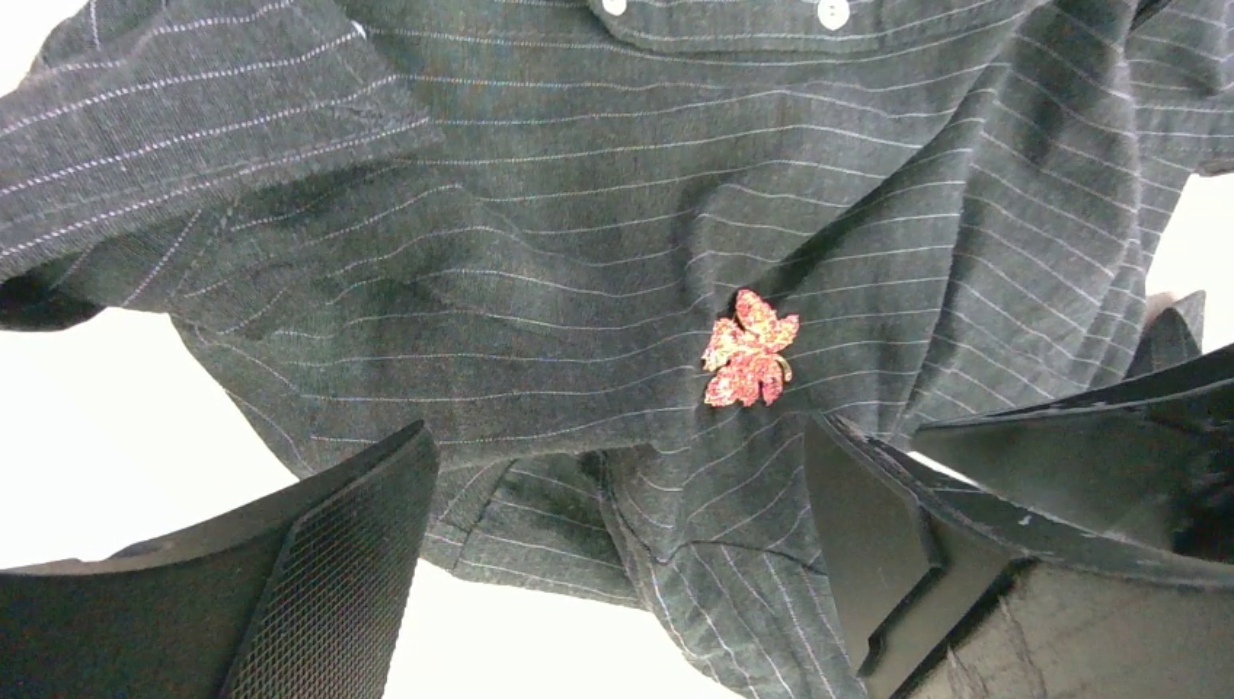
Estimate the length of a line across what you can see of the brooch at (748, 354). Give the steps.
Real size ≈ 4.0 cm
Endpoints: (742, 403), (757, 294)
Size in pixels = √((757 − 742)² + (403 − 294)²) = 110 px
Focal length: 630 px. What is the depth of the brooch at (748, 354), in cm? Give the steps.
Distance from the camera = focal length × real size ÷ size in pixels = 630 × 4.0 ÷ 110 = 22.9 cm
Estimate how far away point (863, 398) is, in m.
0.240
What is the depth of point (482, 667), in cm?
22.1
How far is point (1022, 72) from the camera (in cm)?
23.2
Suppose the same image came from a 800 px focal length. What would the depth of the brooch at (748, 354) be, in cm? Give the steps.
Distance from the camera = focal length × real size ÷ size in pixels = 800 × 4.0 ÷ 110 = 29.1 cm
